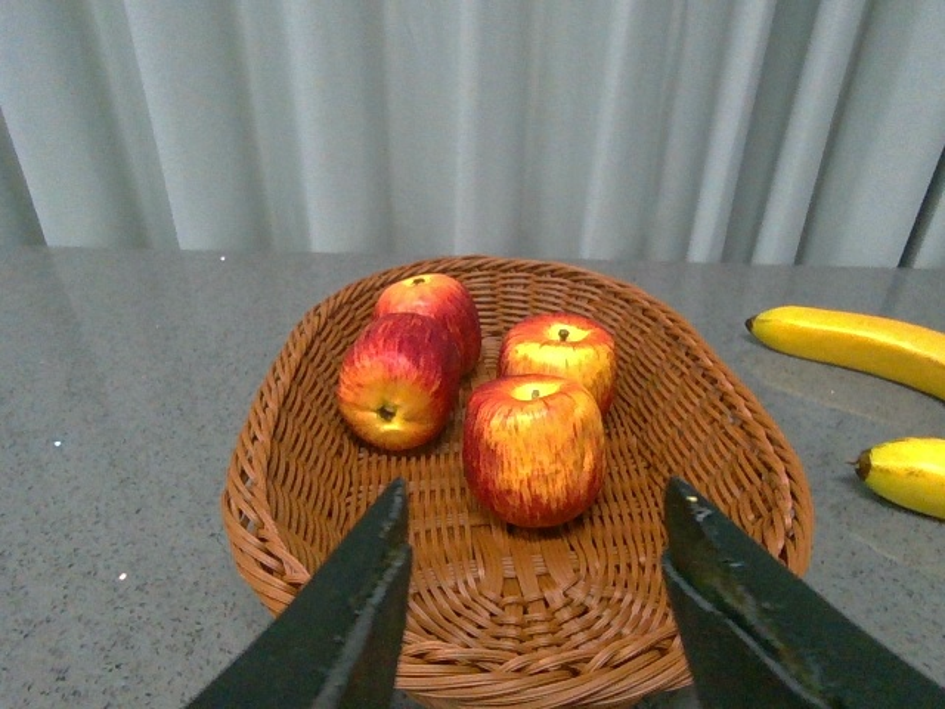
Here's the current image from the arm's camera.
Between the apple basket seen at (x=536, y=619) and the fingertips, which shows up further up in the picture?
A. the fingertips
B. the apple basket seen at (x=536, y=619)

A

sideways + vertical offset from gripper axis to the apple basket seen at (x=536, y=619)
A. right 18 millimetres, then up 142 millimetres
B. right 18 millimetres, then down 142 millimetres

B

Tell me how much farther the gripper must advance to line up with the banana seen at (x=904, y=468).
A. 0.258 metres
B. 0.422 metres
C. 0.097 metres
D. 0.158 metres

D

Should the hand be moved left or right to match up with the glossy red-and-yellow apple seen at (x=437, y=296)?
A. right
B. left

B

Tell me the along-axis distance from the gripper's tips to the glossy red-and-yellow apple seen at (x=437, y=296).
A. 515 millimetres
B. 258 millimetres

B

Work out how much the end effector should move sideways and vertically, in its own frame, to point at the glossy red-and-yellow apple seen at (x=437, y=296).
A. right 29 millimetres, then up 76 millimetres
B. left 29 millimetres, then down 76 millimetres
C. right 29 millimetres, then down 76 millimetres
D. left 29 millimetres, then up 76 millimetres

B

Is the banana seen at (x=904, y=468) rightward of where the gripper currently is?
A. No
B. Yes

B

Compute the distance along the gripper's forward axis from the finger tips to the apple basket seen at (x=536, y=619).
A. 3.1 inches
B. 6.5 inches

A

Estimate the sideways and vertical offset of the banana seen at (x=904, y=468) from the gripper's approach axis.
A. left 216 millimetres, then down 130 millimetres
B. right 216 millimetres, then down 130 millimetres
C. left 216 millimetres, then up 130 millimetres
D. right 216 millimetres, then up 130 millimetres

B

